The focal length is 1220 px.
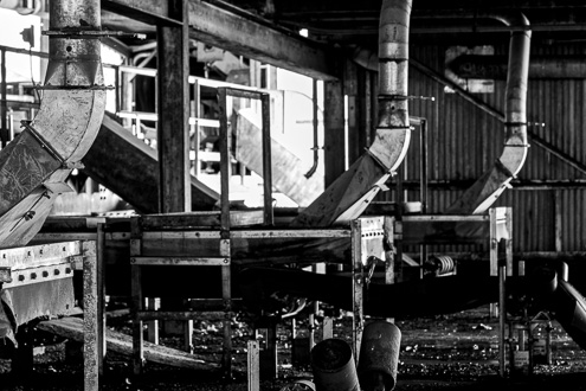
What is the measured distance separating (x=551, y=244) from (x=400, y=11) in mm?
10679

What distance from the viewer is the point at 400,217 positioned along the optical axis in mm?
14519

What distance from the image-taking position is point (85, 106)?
6055 millimetres

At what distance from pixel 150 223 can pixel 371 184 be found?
2.04 m

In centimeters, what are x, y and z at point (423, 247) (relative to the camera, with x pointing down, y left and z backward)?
(74, -187, -1760)

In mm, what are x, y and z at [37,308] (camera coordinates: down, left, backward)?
(573, 1294, -6112)

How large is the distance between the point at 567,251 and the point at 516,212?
3.69 ft

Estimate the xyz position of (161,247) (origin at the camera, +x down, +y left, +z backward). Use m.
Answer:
(0.47, 1.19, -10.96)

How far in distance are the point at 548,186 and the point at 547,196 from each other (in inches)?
7.5

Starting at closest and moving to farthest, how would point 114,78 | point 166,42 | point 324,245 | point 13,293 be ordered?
point 13,293
point 324,245
point 166,42
point 114,78

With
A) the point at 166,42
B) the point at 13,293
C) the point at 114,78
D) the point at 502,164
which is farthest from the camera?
the point at 114,78

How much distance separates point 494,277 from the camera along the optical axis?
11.3 meters

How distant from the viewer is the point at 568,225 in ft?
71.7

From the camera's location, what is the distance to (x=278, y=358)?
496 inches

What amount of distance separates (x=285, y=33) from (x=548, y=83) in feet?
18.6

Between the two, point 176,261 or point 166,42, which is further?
point 166,42

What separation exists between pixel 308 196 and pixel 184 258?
8502 mm

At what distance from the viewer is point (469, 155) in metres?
22.0

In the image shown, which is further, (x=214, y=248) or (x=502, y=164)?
(x=502, y=164)

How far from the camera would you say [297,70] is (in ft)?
64.3

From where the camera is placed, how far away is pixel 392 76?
12.2 m

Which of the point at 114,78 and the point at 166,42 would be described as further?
the point at 114,78

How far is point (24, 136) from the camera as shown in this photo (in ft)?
19.4
